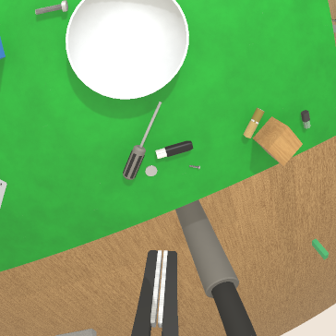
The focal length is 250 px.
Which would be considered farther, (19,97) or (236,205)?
(236,205)

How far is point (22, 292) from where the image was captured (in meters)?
1.705

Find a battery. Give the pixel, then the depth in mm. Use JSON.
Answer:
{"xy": [253, 123], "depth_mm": 383}

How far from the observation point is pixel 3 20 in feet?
0.836

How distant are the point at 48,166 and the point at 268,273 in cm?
231.9

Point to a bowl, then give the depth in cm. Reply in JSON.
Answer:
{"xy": [126, 39], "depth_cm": 30.1}

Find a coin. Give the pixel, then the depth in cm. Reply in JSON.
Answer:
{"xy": [150, 171], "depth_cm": 40.3}

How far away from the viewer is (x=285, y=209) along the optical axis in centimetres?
174.3

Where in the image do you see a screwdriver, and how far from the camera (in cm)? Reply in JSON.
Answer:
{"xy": [137, 153], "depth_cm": 36.6}

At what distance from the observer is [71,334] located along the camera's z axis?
2.064 m

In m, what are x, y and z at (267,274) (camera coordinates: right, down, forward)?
(0.922, 1.020, 2.137)

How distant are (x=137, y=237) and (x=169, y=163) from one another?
1.289 meters

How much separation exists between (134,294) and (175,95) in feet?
6.363

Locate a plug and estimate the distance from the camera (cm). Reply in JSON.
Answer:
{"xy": [174, 148], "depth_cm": 38.0}

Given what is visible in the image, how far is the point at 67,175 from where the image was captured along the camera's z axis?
382 millimetres

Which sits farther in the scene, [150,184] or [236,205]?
[236,205]

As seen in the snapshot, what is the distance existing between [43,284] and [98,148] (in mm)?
1834

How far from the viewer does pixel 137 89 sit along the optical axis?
319mm

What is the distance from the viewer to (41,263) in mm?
1574

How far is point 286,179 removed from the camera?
1.604 metres

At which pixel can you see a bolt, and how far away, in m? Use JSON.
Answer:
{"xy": [54, 7], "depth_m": 0.256}

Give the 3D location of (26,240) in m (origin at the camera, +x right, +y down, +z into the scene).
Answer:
(-0.275, 0.142, 0.428)
